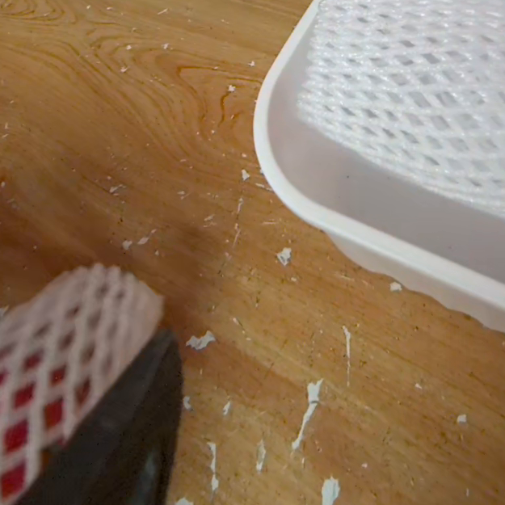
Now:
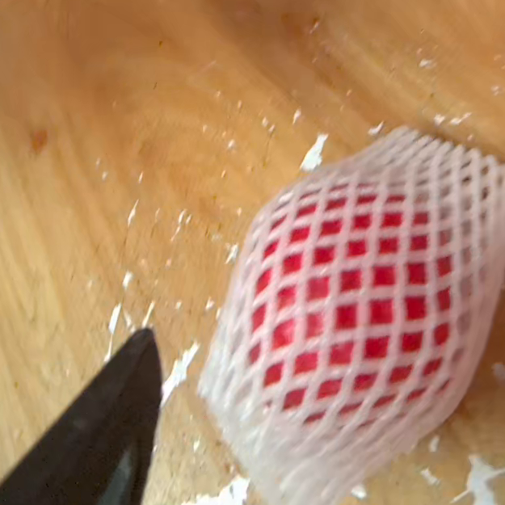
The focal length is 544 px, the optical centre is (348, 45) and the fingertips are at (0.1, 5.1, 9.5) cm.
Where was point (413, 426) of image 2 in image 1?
out of view
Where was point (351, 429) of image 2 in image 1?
out of view
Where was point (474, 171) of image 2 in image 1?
[87, 301]
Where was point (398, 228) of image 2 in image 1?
out of view
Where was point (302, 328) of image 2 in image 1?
out of view
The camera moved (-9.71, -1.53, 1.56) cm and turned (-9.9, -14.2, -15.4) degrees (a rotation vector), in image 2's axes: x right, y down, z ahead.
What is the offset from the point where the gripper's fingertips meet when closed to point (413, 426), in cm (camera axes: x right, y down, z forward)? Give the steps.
Same point in image 1: out of view, so can't triangulate
Depth ≈ 16.3 cm
Right of the camera ≈ 2.0 cm
Down from the camera ≈ 10.7 cm
From the fingertips = (right, down, depth) - fingertips = (2.0, 10.7, 16.3) - (0.1, 5.1, 9.5) = (1.9, 5.6, 6.8) cm
Between the fingers? no
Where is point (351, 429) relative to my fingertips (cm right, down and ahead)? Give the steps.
Same point in image 1: out of view, so can't triangulate
Depth ≈ 15.4 cm
Right of the camera ≈ 0.1 cm
Down from the camera ≈ 10.2 cm
From the fingertips = (right, down, depth) - fingertips = (0.1, 10.2, 15.4) - (0.1, 5.1, 9.5) = (0.0, 5.1, 5.9) cm
Between the fingers? no
